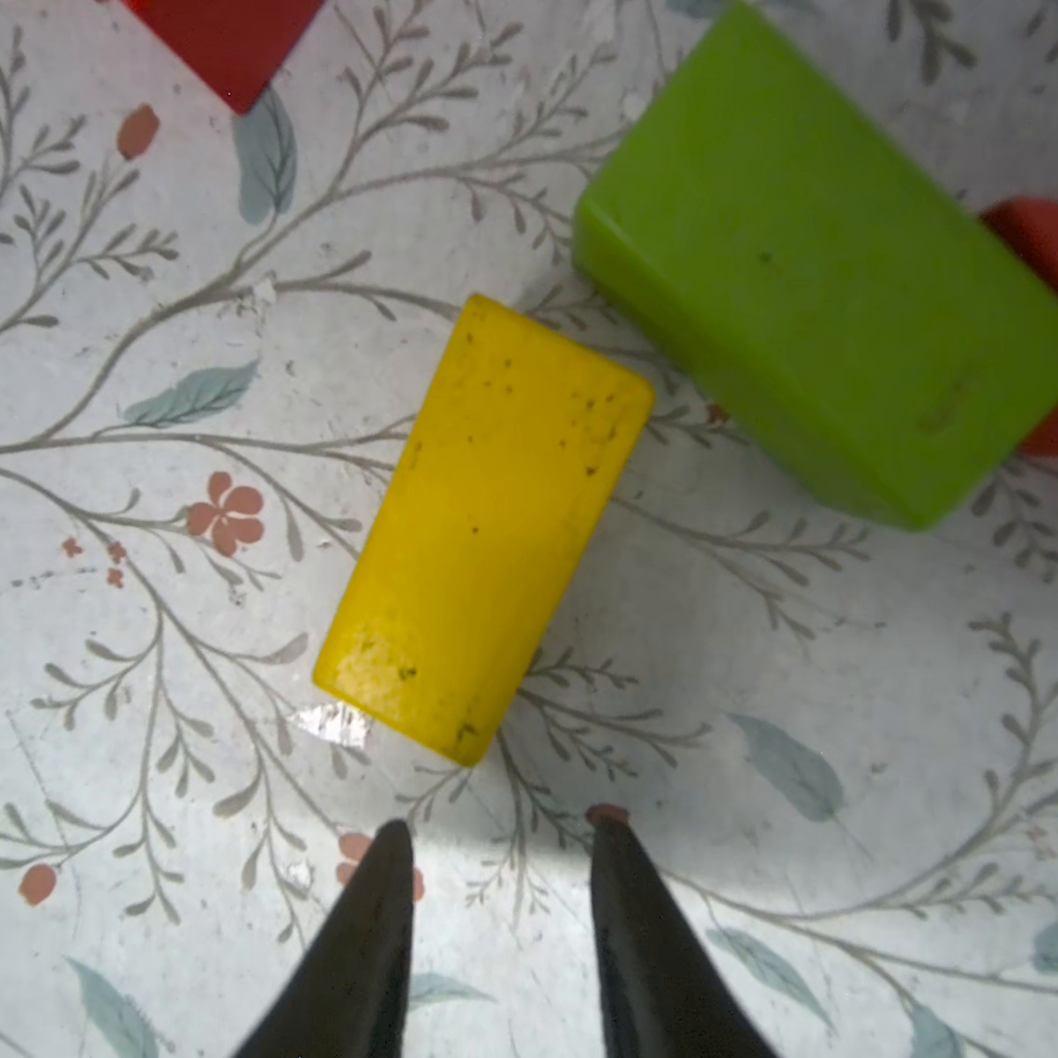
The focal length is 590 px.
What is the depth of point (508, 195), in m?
0.10
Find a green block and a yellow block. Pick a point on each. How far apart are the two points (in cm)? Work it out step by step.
Green block: at (850, 314), depth ≈ 7.4 cm
Yellow block: at (532, 413), depth ≈ 8.0 cm
Offset in the image plane ≈ 4.1 cm
Depth offset = 8.0 - 7.4 = 0.6 cm
Straight-line distance = √(offset in the image plane² + depth offset²) = √(4.1² + 0.6²) = 4.1 cm
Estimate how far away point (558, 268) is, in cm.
10.4
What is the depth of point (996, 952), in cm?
11.2
